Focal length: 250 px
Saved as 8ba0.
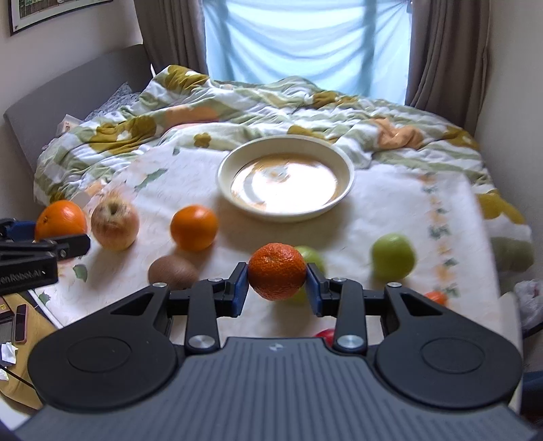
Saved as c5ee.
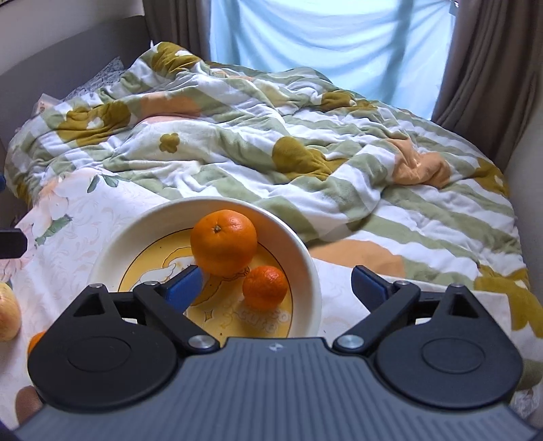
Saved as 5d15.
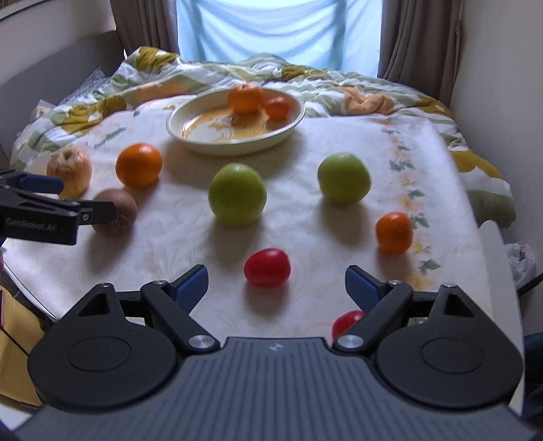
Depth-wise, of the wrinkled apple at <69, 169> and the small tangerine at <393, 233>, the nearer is the small tangerine.
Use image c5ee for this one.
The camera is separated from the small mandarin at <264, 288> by 18 cm.
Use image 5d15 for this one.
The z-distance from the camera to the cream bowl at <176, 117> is 34 cm.
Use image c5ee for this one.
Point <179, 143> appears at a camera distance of 64 cm.
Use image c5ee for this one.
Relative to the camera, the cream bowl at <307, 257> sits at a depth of 20 cm.
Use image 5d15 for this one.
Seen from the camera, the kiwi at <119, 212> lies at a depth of 20 cm.
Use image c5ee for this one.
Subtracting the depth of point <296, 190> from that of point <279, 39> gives 66 cm.
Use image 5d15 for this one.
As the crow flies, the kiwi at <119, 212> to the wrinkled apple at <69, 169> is 12 cm.
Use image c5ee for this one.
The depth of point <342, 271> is 25 cm.
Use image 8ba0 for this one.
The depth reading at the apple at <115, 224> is 26 cm.
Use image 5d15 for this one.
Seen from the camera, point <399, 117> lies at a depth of 38 cm.
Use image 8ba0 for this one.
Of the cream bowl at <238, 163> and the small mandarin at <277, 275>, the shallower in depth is the small mandarin.
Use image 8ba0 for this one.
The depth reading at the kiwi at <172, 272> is 23 cm.
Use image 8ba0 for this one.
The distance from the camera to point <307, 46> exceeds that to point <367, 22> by 21 cm.
